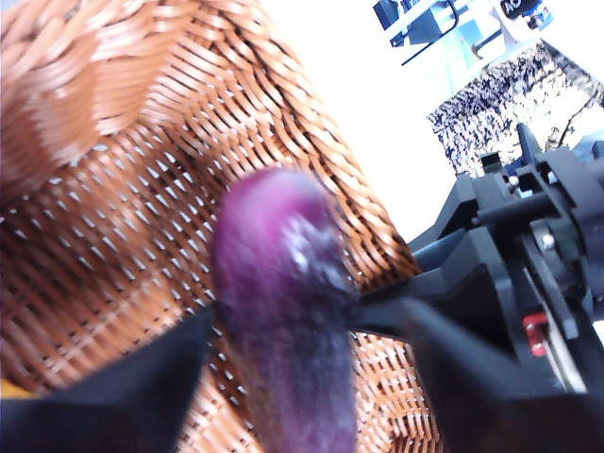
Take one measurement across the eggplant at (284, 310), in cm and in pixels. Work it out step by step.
Physical size ≈ 4.1 cm
Edge pixels: (217, 310), (350, 310)
Size in the image = 350 − 217 = 133 px
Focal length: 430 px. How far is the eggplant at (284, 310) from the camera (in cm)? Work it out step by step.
Distance from the camera = focal length × physical size / size in the image = 430 × 4.1 / 133 = 13.3 cm
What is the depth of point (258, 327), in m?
0.110
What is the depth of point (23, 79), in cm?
14.0
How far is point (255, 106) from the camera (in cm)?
20.7
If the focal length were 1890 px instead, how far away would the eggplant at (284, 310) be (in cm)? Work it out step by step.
Distance from the camera = focal length × physical size / size in the image = 1890 × 4.1 / 133 = 58.3 cm
